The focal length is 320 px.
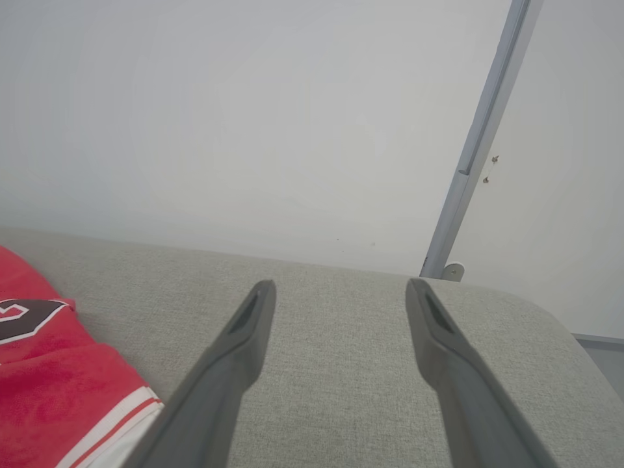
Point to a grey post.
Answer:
(476, 149)

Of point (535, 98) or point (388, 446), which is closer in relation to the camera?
point (388, 446)

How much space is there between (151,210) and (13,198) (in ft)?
0.773

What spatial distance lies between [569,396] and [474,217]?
34.9 centimetres

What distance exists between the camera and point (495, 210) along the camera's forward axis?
56.4cm

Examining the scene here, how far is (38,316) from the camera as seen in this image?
9.20 inches

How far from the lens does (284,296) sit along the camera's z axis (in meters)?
0.357

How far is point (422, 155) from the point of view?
48.8 centimetres

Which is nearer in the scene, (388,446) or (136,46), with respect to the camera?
(388,446)

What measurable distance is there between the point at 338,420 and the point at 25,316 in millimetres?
237

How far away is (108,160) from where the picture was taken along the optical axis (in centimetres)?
52.0

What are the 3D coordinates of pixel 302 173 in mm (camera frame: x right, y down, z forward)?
(-15, -97, 521)

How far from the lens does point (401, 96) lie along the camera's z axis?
448mm

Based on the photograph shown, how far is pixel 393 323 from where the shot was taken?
0.336 meters

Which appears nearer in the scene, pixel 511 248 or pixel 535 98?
pixel 535 98

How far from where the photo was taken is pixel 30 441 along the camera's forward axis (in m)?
0.183

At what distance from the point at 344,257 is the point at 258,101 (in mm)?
306

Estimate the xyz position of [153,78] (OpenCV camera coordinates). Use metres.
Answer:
(-0.221, -0.218, 0.456)
